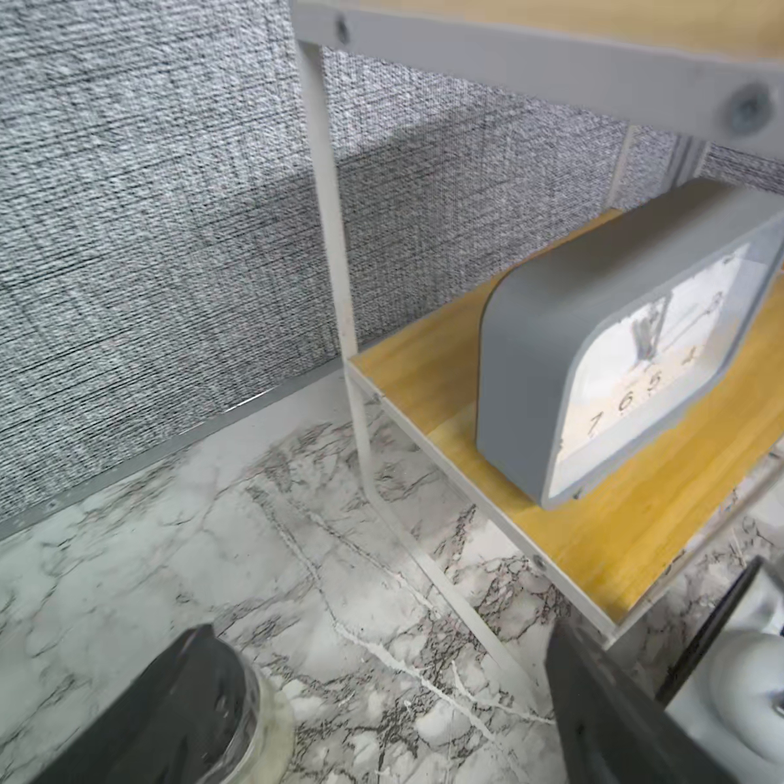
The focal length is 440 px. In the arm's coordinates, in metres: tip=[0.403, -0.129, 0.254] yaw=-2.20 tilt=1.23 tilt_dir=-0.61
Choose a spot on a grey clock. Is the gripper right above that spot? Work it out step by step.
Grey clock: pixel (619, 319)
Spot straight below the gripper: (401, 776)
Offset right in the picture ~ 0.084 m
Offset up in the picture ~ 0.092 m
Picture right, in the arm's axes = (cos(yaw), sin(yaw)) = (cos(-2.20), sin(-2.20)) = (-0.589, -0.808)
Picture up, in the arm's axes = (-sin(yaw), cos(yaw)) = (0.808, -0.589)
Move = offset right * picture right + offset up * picture up = 0.084 * (-0.589, -0.808) + 0.092 * (0.808, -0.589) = (0.025, -0.122) m
Target = tip + move = (0.403, -0.129) + (0.025, -0.122) = (0.428, -0.251) m
Distance to move = sqrt(0.025**2 + (-0.122)**2) = 0.125 m
Lined up (within 0.02 m)? 0.125 >= 0.02, so no
